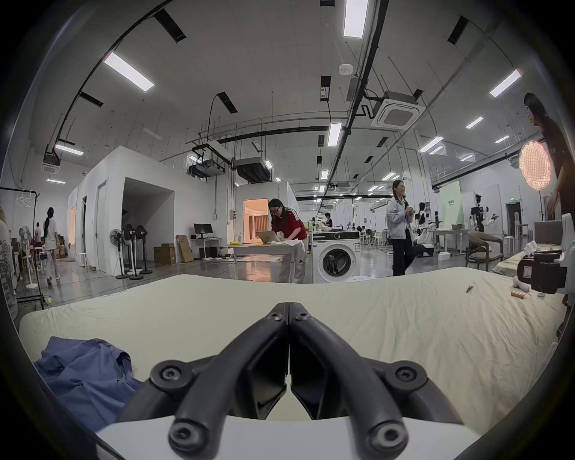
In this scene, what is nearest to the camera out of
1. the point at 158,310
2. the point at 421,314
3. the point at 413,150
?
the point at 421,314

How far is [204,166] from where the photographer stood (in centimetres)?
551.3

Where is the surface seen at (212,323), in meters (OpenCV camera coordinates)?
(-0.239, 0.295, 0.453)

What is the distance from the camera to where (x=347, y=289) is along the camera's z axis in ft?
2.44

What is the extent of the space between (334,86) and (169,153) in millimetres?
8149

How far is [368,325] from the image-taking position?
1.333ft

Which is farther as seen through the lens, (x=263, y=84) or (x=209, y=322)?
(x=263, y=84)

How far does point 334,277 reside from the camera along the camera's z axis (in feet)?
6.44

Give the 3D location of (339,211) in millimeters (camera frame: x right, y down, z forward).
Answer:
(2429, -877, 7701)

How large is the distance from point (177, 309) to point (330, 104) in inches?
265.77

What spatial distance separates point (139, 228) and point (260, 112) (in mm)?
5502

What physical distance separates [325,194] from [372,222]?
257.6 centimetres

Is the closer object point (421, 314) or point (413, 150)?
point (421, 314)

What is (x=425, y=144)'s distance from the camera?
385.2cm

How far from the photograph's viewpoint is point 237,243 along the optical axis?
2.17 meters

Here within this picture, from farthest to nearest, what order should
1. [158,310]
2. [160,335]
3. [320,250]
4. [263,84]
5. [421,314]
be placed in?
[263,84] > [320,250] > [158,310] > [421,314] > [160,335]

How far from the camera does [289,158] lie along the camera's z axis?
8.56m

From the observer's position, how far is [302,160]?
8.54 meters

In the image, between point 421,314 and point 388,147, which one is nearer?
point 421,314

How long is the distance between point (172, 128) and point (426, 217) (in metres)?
9.67

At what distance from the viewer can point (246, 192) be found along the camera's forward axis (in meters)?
7.27

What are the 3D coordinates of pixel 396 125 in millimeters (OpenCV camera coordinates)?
(2567, -2502, 2988)

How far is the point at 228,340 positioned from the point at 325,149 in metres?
9.23
